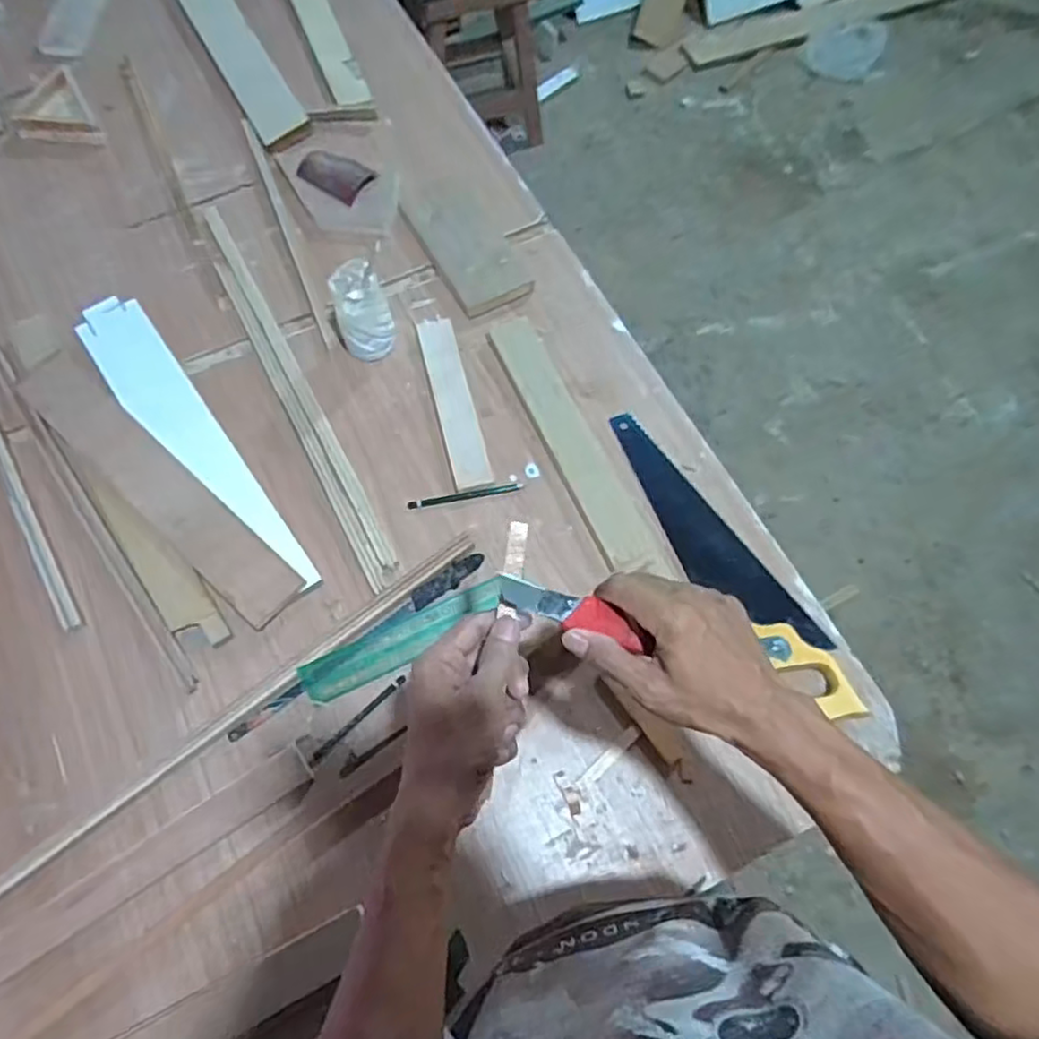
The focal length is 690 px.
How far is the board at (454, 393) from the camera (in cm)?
81.4
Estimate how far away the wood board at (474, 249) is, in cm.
88.4
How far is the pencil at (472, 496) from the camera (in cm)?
78.4
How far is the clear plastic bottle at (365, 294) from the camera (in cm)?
80.7
